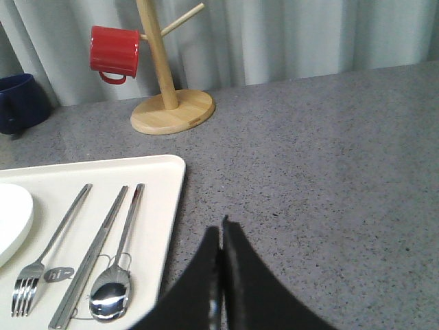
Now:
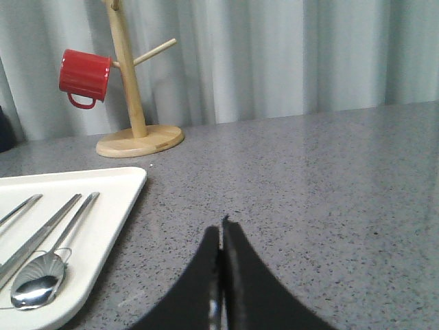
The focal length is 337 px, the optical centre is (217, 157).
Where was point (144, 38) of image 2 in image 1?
[169, 1]
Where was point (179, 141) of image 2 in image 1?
[211, 113]
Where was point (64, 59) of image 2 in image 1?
[92, 38]
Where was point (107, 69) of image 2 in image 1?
[136, 45]
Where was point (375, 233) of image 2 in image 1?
[407, 249]
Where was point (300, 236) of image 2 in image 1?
[336, 249]
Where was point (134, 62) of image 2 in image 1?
[162, 33]
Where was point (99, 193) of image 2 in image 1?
[144, 185]
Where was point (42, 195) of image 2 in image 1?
[92, 185]
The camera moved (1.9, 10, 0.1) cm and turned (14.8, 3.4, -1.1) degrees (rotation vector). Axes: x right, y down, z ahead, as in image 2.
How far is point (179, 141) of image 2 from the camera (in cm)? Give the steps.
Same point in image 1: (211, 113)
Lens distortion: small
Corrected for the turn = (211, 113) rotated by (-14.8, -3.4, 1.1) degrees = (191, 200)
Parallax in y = 200 - 141 = 59 px
Pixels from centre = 200 - 157 = 43 px
Depth = (focal length * move down - pixels from centre * move ahead) / parallax = (337 * 10 - 43 * 0.1) / 59 = (3370 - 4.3) / 59 = 3365.7 / 59 = 57.0 cm
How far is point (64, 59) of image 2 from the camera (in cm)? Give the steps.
Same point in image 1: (92, 38)
Lens distortion: small
Corrected for the turn = (92, 38) rotated by (-14.8, -3.4, 1.1) degrees = (78, 126)
Parallax in y = 126 - 59 = 67 px
Pixels from centre = 126 - 157 = -31 px
Depth = (focal length * move down - pixels from centre * move ahead) / parallax = (337 * 10 - (-31) * 0.1) / 67 = (3370 - (-3.1)) / 67 = 3373.1 / 67 = 50.3 cm
